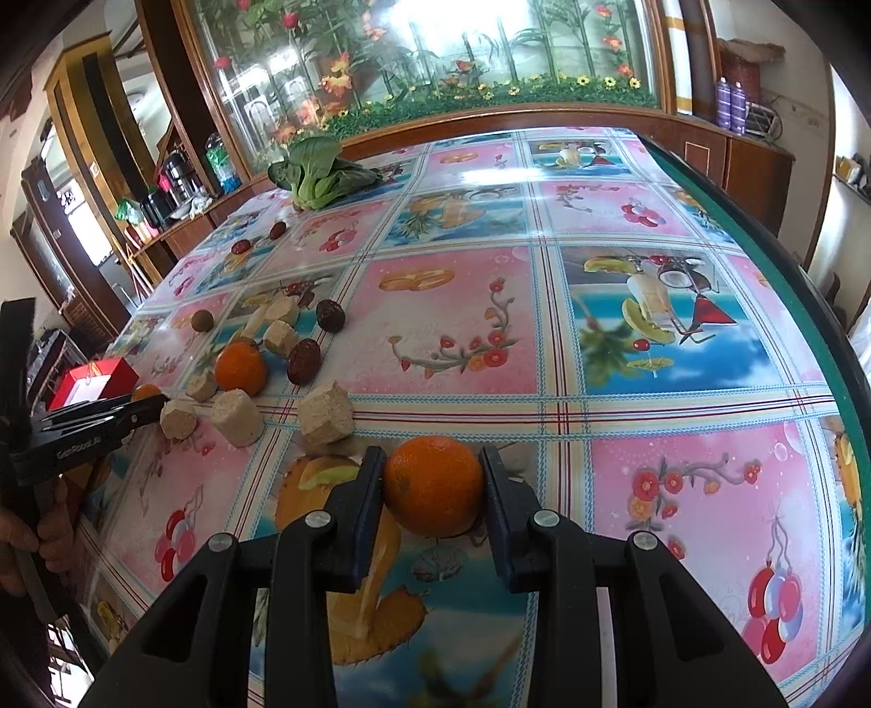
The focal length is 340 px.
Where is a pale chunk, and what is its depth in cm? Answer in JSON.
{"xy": [325, 418], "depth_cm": 13.9}
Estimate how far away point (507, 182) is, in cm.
31.6
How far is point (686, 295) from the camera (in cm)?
15.9
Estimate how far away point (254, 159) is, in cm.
113.5
